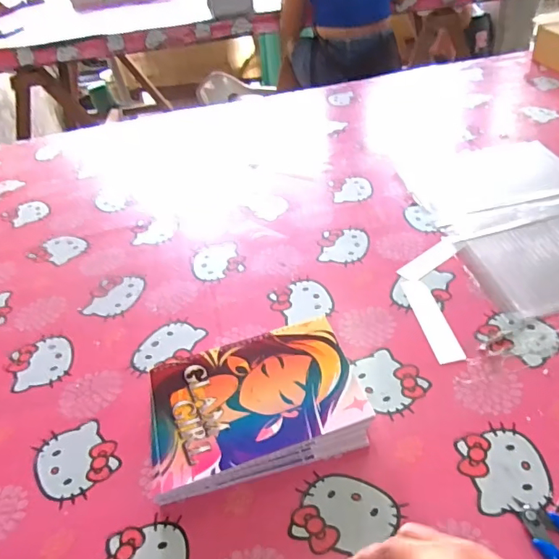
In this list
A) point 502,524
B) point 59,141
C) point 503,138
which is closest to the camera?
point 502,524

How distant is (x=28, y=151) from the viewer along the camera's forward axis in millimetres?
1115

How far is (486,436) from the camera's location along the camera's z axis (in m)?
0.423

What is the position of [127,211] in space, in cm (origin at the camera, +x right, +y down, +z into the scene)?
(-25.3, -11.2, 85.0)

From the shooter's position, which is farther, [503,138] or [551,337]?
[503,138]

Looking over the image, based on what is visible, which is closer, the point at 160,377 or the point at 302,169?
the point at 160,377

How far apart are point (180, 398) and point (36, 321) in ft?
0.949

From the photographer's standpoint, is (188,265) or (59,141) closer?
(188,265)

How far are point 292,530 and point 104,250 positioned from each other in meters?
0.527

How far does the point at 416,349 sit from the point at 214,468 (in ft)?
0.811

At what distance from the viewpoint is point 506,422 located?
0.429m

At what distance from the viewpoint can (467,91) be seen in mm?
1070

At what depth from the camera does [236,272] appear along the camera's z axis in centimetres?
67.3

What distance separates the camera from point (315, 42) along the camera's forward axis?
1.714 metres

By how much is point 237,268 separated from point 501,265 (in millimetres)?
355

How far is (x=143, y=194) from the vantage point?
89.9 cm

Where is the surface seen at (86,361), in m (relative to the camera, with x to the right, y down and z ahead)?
(-0.226, 0.099, 0.587)

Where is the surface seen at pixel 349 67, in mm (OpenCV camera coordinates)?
(246, -716, 1660)

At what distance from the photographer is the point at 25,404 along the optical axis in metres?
0.551

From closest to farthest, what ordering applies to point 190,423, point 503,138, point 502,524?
1. point 502,524
2. point 190,423
3. point 503,138

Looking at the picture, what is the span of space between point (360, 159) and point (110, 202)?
44.9cm

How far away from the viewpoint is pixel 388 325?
1.800 feet

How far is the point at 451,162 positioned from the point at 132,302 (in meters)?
0.571
